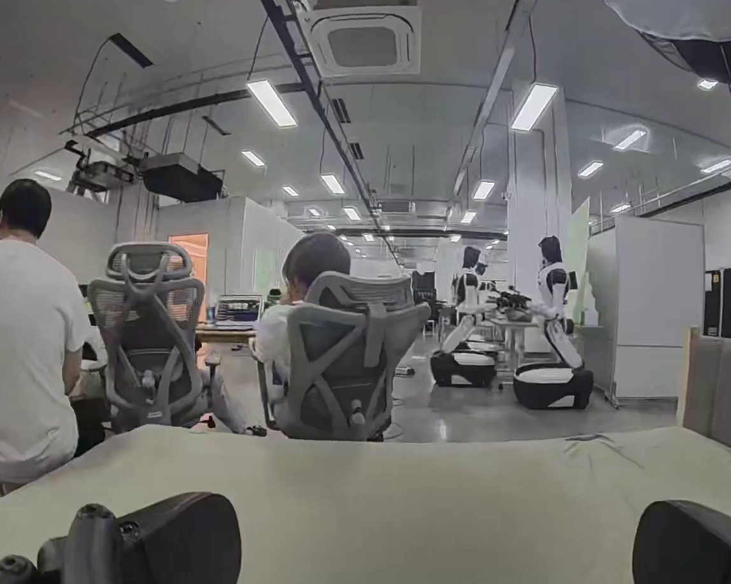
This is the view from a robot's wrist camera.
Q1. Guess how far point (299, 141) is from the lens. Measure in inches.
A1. About 287 in.

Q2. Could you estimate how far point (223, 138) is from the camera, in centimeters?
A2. Close to 740 cm.

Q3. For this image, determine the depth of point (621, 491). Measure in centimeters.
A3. Roughly 60 cm.

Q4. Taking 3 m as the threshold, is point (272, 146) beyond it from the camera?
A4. yes

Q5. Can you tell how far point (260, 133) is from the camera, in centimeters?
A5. The camera is 732 cm from point (260, 133).

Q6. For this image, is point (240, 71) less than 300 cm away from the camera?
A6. no

